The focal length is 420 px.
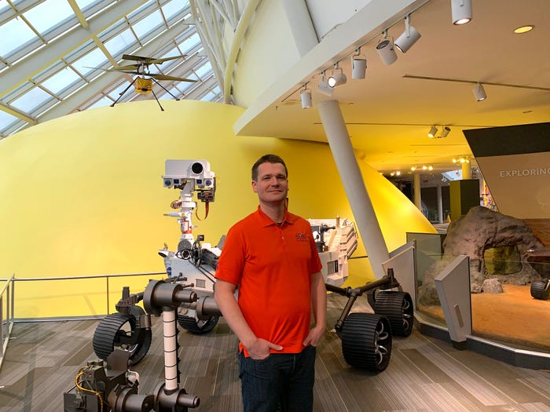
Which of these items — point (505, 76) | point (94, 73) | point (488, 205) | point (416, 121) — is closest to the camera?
point (505, 76)

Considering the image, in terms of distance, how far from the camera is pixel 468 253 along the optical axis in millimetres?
8359

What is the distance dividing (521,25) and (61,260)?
793 centimetres

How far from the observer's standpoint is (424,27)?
3.89 meters

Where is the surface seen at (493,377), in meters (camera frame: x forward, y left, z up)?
(4.14, -2.16, -1.69)

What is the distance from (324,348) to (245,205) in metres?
4.45

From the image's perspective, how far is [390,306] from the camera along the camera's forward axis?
18.0ft

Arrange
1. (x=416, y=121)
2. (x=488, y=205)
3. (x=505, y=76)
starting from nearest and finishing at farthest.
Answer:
(x=505, y=76) < (x=416, y=121) < (x=488, y=205)

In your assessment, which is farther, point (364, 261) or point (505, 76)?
point (364, 261)

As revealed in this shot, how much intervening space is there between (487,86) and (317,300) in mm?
5366

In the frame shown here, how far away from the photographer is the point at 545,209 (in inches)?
332

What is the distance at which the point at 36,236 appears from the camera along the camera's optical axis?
8.09 meters

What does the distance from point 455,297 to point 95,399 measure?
399cm

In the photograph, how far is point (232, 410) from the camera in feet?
11.7

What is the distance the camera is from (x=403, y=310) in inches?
221

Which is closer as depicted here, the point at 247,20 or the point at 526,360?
the point at 526,360

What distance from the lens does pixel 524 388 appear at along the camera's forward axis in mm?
3854

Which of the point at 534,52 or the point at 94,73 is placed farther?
the point at 94,73

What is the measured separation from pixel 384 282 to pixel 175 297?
11.8 feet

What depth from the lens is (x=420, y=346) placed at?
5.14 m

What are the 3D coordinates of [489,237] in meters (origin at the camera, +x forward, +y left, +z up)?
(8.33, -4.26, -0.62)

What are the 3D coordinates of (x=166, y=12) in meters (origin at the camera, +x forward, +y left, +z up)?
(17.70, 4.57, 8.17)

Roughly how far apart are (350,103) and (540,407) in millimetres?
4835
